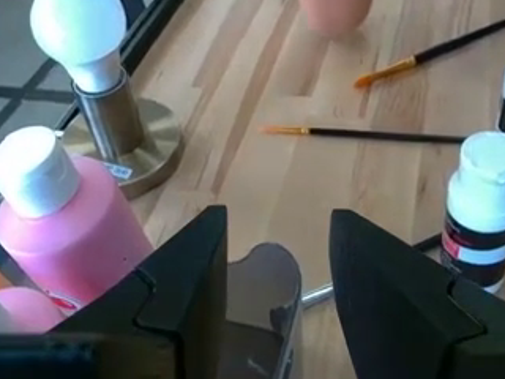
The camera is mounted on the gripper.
1. What does the white cap at x=30, y=169 measure across? Measure in cm.
2.8
2. How much distance separates the camera from the white cap at x=30, y=169? Measure in cm.
17.9
